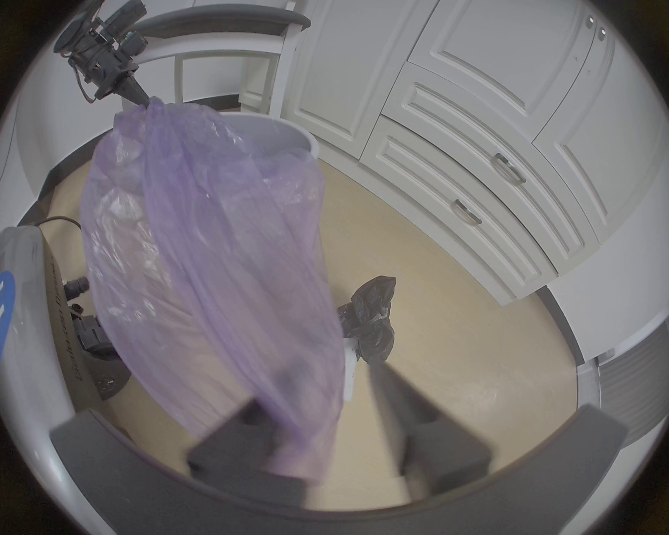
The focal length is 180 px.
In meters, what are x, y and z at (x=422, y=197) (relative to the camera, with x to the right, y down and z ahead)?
(0.292, -0.234, 0.538)

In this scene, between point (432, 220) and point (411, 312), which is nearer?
point (411, 312)

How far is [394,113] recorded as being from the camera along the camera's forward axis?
42.2 cm

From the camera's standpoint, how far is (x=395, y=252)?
0.51 meters

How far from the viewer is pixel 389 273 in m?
0.45

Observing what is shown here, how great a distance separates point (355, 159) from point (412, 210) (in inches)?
10.88

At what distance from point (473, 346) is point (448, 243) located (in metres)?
0.35

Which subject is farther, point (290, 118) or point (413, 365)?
point (290, 118)

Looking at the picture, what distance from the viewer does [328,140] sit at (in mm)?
603

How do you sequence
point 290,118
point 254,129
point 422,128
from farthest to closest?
point 290,118 > point 422,128 > point 254,129

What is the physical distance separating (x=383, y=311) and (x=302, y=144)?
24.6cm

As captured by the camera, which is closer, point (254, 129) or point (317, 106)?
point (254, 129)

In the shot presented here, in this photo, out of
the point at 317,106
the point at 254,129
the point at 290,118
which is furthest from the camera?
the point at 290,118

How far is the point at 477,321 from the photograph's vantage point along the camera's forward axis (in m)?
0.47

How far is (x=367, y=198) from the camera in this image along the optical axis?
618mm

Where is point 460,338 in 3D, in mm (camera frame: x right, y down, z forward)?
(346, 192, 413)

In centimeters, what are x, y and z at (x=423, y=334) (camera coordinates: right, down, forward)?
(21.0, 15.6, 38.4)

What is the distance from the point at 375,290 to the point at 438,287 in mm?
386

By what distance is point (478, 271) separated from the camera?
1.821 ft

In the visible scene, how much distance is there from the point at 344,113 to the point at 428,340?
0.73 m

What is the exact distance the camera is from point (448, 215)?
1.697 feet

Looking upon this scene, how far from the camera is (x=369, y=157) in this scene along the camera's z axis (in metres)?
0.56

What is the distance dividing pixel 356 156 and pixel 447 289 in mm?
544
